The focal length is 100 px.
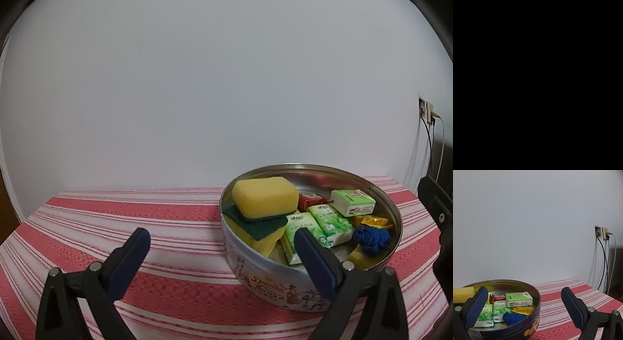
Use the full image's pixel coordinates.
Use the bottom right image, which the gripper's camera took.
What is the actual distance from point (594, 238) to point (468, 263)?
2.269 feet

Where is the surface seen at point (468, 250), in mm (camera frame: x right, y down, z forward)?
(-272, -20, 333)

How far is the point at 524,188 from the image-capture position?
38.1 cm

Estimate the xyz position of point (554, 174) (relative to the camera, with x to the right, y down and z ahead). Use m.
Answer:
(0.114, -0.447, 0.431)

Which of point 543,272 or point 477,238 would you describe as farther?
point 543,272

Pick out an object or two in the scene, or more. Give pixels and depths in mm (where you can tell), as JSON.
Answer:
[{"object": "round cookie tin", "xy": [516, 332]}, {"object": "red sachet", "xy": [497, 298]}, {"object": "table", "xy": [600, 303], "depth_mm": 270}, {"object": "yellow sachet", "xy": [524, 309]}, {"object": "blue knotted cloth", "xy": [514, 318]}]

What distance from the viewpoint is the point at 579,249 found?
52.2cm

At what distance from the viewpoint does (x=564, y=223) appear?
469 mm

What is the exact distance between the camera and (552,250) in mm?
459

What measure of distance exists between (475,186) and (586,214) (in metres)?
0.607

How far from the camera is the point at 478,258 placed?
1.150 ft

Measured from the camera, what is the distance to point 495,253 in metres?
0.373

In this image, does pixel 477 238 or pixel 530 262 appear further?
pixel 530 262

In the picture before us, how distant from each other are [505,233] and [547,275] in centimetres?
26.0

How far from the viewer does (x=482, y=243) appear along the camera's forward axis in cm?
35.1

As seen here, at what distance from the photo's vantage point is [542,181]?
40.9cm

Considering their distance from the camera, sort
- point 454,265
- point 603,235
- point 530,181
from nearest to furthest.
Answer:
1. point 454,265
2. point 530,181
3. point 603,235

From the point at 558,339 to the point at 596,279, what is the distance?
1.931 ft
